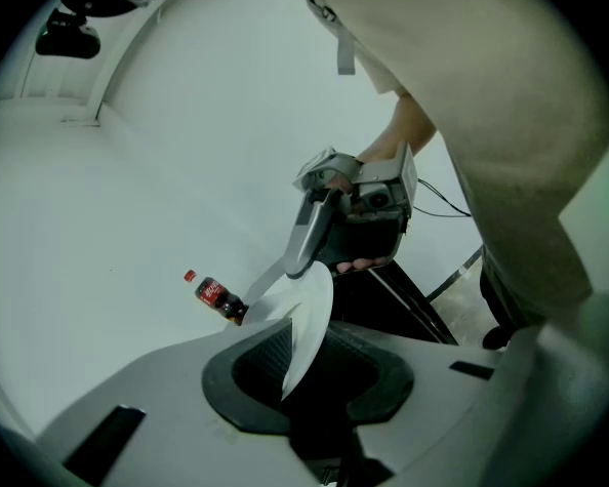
> Estimate how far from the lens point (430, 312) is. (Unit: centimeters) No need to be exact. Number only.
40
> Estimate how far from the lens the plate at (313, 318) is. (Unit: centimeters) No need to be exact. Number only.
10
> Estimate how far from the lens point (218, 117) is. (Unit: centimeters) No need to be exact. Number only.
52
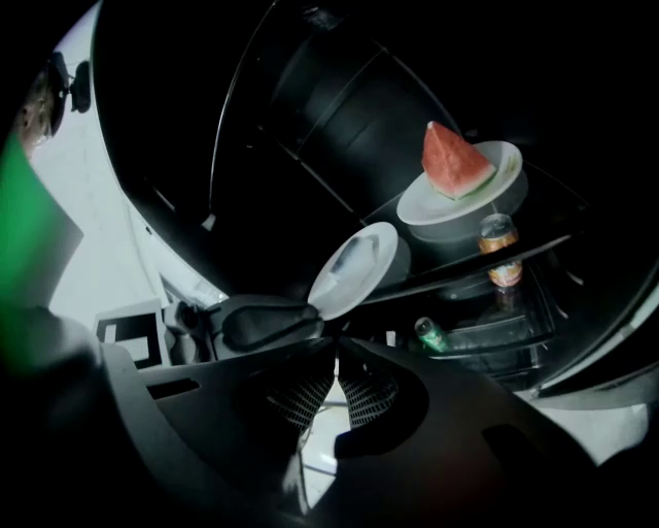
> Estimate how far from the lens the watermelon slice at (451, 159) is. (Unit: centimeters) No need to be exact. Number only.
10
> Estimate how far from the lens point (420, 166) is. (Unit: centimeters) No need to be exact. Number only.
24
> Estimate how far from the lens the bowl at (464, 236) is. (Unit: centimeters) No need to be exact. Number only.
11
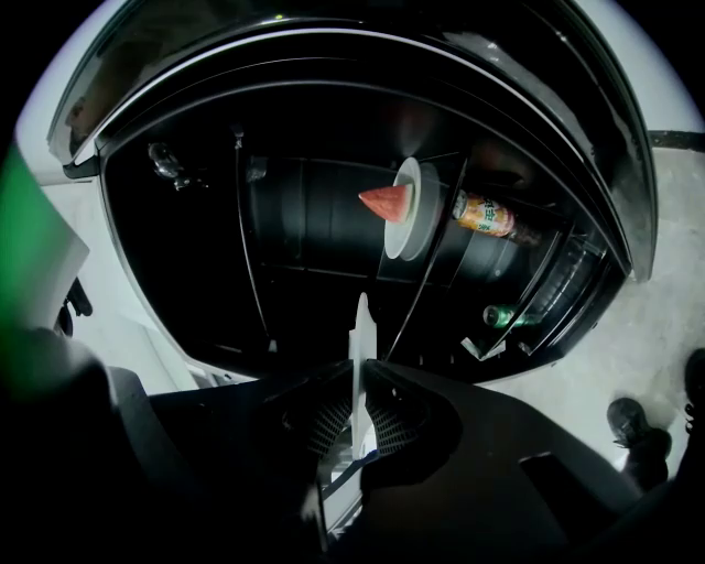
> Estimate how far from the lens the orange-labelled bottle at (485, 216) is. (Unit: centimeters) No need to be exact. Number only.
23
> Estimate how far from the lens the green bottle at (500, 317) is. (Unit: centimeters) No need to be exact. Number only.
33
> Estimate how far from the lens point (316, 420) is. (Unit: centimeters) No need to be exact. Number only.
7
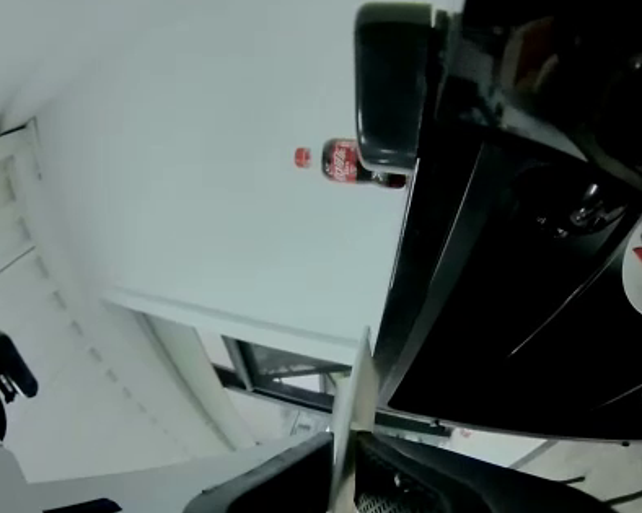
> Estimate how far from the lens point (189, 271) is. (Unit: centimeters) No need to be exact. Number only.
82
> Estimate how far from the lens point (279, 404) is. (Unit: centimeters) No need to be exact. Number only.
151
> Estimate how far from the lens point (266, 186) is. (Unit: centimeters) No need to be exact. Number only.
60
